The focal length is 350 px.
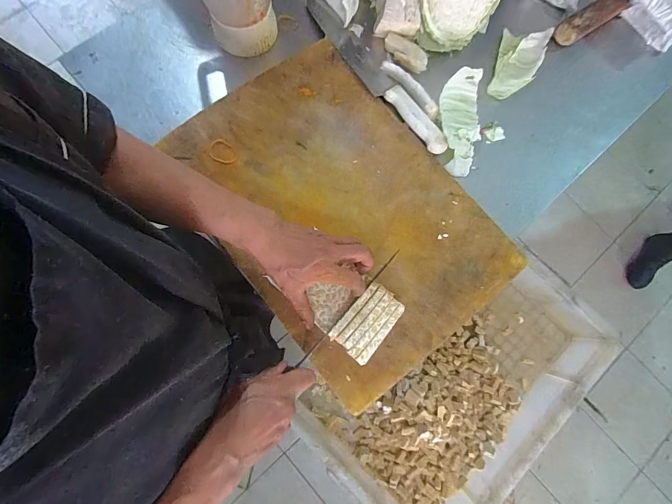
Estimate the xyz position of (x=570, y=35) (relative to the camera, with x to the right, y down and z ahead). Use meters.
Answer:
(0.396, -0.365, 0.593)

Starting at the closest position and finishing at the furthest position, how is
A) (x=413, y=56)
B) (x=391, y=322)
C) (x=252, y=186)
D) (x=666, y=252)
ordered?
(x=391, y=322)
(x=252, y=186)
(x=413, y=56)
(x=666, y=252)

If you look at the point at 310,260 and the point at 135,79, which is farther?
the point at 135,79

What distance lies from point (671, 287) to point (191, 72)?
175.2 cm

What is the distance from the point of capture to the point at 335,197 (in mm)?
513

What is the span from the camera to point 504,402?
2.743ft

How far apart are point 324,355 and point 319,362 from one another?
0.039 ft

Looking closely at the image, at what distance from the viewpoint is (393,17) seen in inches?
22.39

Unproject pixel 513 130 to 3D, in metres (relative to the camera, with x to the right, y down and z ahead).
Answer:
(0.288, -0.198, 0.571)

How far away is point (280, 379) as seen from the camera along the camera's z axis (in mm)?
401

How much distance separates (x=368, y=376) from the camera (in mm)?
463

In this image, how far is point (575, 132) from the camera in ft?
1.91

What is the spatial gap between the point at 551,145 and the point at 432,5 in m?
0.29

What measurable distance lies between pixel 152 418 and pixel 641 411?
167.7cm

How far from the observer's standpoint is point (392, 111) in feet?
1.82

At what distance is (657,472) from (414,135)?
1.50m

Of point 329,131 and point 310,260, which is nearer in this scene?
point 310,260

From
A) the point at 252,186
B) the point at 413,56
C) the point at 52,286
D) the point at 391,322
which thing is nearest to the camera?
the point at 52,286

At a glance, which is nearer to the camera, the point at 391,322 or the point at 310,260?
the point at 310,260

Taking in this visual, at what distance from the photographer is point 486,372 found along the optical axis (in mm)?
842

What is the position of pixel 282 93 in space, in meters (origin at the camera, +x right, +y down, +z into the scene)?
(-0.082, -0.244, 0.543)

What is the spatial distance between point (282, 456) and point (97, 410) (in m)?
1.18

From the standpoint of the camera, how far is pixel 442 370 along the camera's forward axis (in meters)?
0.79
